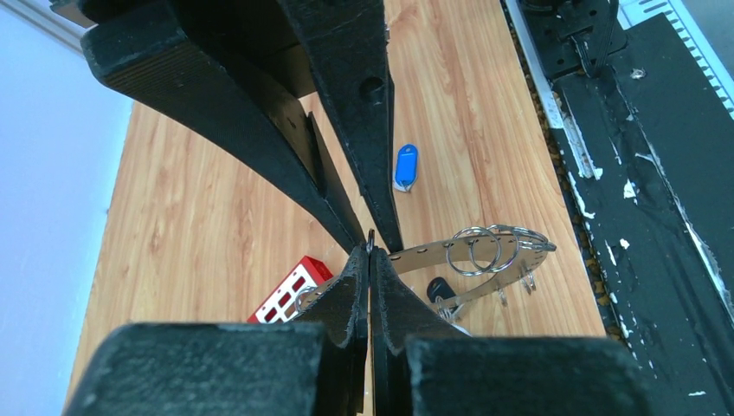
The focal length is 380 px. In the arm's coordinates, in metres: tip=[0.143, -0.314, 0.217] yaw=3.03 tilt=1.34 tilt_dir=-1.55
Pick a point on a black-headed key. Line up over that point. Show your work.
Black-headed key: pixel (439, 289)
Going straight down, the gripper lands at: (491, 318)
Gap right in the picture ≈ -0.042 m
Gap up in the picture ≈ 0.027 m
Picture right, in the arm's axes = (cos(yaw), sin(yaw)) = (cos(3.03), sin(3.03)) = (-0.994, 0.111)
Picture up, in the arm's axes = (-sin(yaw), cos(yaw)) = (-0.111, -0.994)
Move = gap right × picture right + gap up × picture up = -0.042 × (-0.994, 0.111) + 0.027 × (-0.111, -0.994) = (0.039, -0.032) m
Target = tip + move = (0.143, -0.314) + (0.039, -0.032) = (0.182, -0.346) m
Distance to move = √(0.039² + (-0.032)²) = 0.050 m
Already lined up (within 0.02 m)? 0.050 ≥ 0.02, so no
